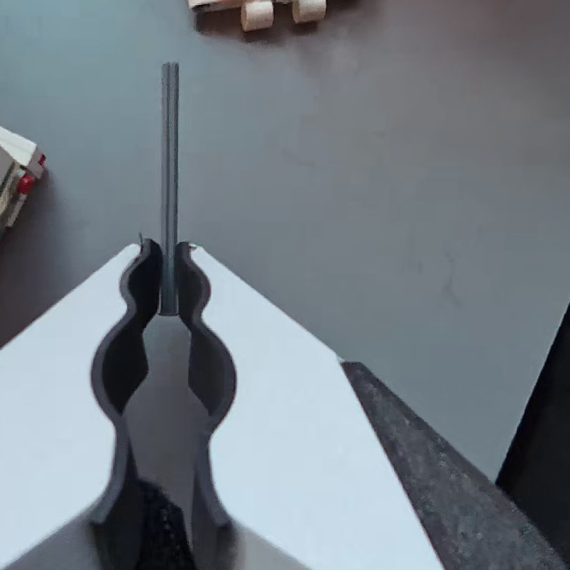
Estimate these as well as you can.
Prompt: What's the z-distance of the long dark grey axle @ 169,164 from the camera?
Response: The long dark grey axle @ 169,164 lies at roughly 0.163m from the camera.

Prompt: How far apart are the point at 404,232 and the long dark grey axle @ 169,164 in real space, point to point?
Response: As the crow flies, the point at 404,232 to the long dark grey axle @ 169,164 is 0.074m.

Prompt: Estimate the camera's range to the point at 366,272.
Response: The camera is separated from the point at 366,272 by 0.180m.

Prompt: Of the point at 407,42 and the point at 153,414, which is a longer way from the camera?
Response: Checking the point at 407,42 against the point at 153,414, the farther from the camera turns out to be the point at 407,42.

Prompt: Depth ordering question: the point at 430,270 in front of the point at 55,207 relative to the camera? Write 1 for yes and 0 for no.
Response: 0

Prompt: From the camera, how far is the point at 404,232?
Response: The image puts the point at 404,232 at a depth of 0.185m.

